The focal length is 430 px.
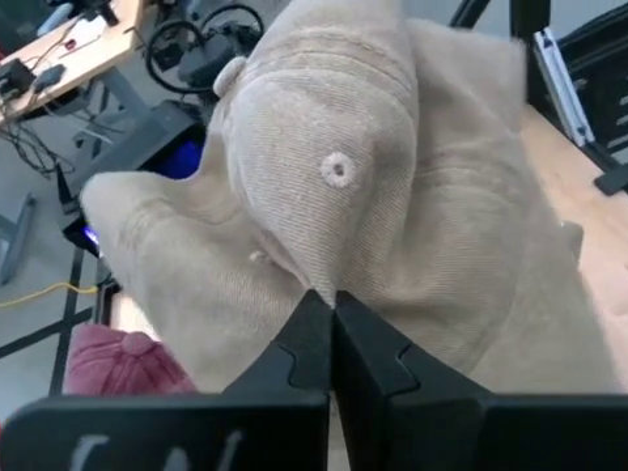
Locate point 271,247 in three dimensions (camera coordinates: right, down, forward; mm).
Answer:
(-12, 4, 120)

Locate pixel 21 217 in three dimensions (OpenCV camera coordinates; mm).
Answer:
(-1925, -116, 2671)

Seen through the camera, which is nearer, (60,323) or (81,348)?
(81,348)

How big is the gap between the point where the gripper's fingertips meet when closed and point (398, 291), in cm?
2.2

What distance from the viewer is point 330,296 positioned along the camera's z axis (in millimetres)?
101

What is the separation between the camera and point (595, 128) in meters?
0.678

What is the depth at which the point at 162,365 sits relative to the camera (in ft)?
0.830

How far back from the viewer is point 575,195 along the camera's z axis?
1.698ft

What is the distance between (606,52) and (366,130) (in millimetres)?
659

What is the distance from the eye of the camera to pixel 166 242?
0.418 ft

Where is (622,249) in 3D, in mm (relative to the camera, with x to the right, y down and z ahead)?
(328, 15, 465)

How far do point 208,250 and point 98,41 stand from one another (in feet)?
6.402

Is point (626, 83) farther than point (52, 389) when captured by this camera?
No

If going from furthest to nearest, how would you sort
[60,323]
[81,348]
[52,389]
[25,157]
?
[60,323]
[52,389]
[25,157]
[81,348]

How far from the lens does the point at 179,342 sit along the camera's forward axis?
128 millimetres

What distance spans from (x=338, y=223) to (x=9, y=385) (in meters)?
2.427

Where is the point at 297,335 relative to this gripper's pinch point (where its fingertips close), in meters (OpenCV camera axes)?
(-0.008, -0.002, -0.031)

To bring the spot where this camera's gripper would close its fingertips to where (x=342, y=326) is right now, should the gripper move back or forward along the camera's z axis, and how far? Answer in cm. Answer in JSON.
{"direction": "back", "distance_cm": 2.5}

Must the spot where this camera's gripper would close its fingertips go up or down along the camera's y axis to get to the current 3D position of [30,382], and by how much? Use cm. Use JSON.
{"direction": "down", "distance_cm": 66.5}

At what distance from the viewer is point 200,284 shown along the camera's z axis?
0.122 meters

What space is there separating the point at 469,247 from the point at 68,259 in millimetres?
2619

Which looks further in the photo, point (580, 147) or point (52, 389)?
point (52, 389)

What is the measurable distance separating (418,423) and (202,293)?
0.084 m

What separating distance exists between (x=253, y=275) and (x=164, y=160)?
4.195 feet

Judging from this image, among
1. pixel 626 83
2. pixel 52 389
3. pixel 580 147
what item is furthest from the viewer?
pixel 52 389

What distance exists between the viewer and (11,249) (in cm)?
249.9

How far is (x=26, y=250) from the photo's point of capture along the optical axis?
2510mm
